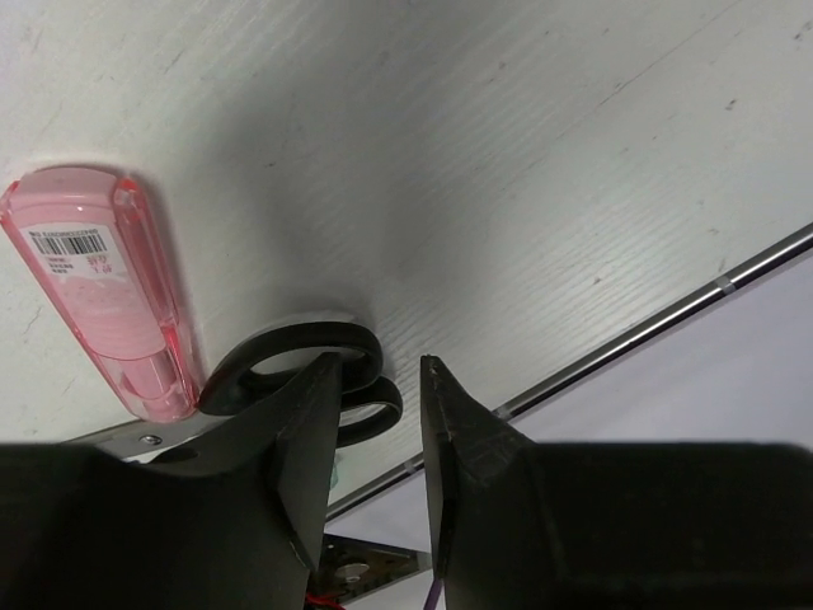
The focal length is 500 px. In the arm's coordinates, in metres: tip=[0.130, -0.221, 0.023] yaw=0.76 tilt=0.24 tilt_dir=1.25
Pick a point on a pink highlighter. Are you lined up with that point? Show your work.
Pink highlighter: pixel (80, 225)
Where the gripper would land: (374, 348)
Error right in the image ≈ -0.060 m
Error up in the image ≈ 0.059 m
Image right, in the arm's axes = (cos(yaw), sin(yaw)) = (cos(0.76), sin(0.76)) = (0.725, 0.689)
Image up, in the arm's axes = (-sin(yaw), cos(yaw)) = (-0.689, 0.725)
Move = error right * image right + error up * image up = -0.060 * (0.725, 0.689) + 0.059 * (-0.689, 0.725) = (-0.084, 0.001) m
Target = tip + move = (0.130, -0.221) + (-0.084, 0.001) = (0.046, -0.220) m
Distance to move = sqrt((-0.084)^2 + 0.001^2) = 0.084 m
Lined up (within 0.02 m)? 0.084 >= 0.02, so no
